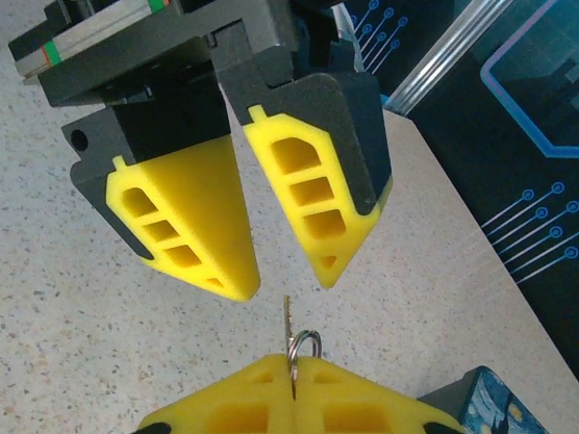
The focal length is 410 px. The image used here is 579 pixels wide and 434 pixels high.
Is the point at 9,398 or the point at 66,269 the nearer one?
the point at 9,398

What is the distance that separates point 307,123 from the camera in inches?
3.65

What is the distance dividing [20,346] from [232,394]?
0.21 m

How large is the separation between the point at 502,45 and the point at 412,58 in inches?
6.27

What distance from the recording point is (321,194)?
10.8 centimetres

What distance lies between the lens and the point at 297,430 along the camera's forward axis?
6.1cm

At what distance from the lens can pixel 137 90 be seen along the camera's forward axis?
0.12m

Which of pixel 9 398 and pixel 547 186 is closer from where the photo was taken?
pixel 9 398

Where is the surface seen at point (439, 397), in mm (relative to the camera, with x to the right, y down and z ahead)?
(122, 146, 325)

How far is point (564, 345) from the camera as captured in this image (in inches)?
22.83

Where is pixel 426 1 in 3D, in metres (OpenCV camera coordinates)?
(0.240, -0.377, 0.717)

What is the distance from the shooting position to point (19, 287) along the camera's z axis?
0.807ft

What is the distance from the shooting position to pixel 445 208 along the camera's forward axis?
0.66 m

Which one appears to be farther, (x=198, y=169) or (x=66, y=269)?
(x=66, y=269)

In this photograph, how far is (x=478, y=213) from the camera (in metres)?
0.72

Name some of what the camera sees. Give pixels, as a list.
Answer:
- key (287, 322)

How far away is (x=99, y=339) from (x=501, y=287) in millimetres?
552

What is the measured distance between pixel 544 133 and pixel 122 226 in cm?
70.6
